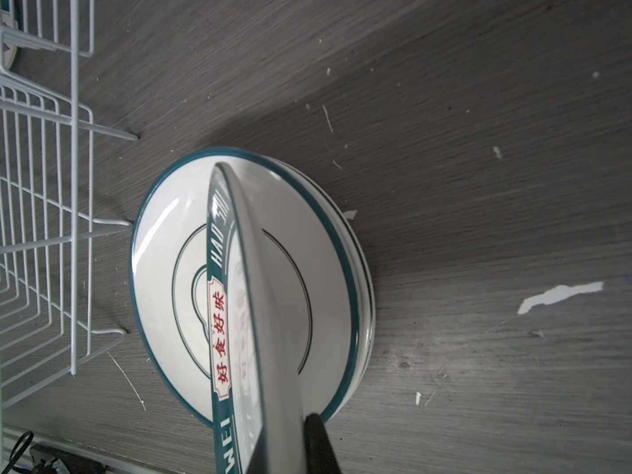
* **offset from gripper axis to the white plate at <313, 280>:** 0.8 cm right and 0.9 cm up
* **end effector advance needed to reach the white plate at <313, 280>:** 7.2 cm
